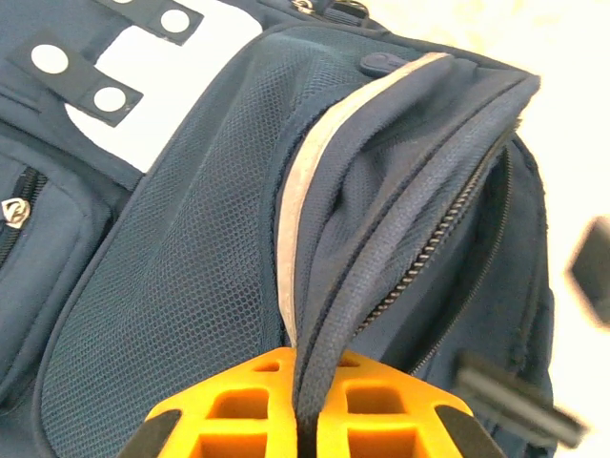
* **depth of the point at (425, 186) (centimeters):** 6.7
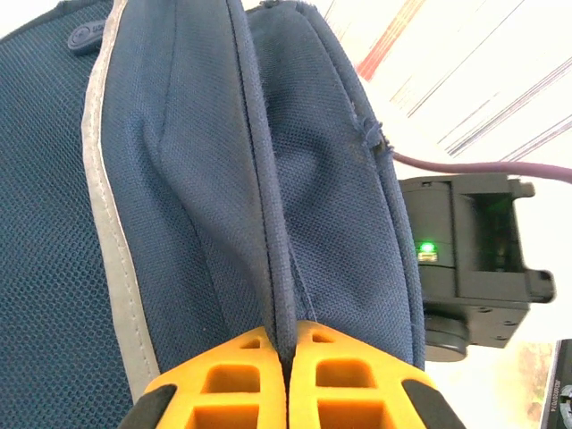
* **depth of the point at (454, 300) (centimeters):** 13.7
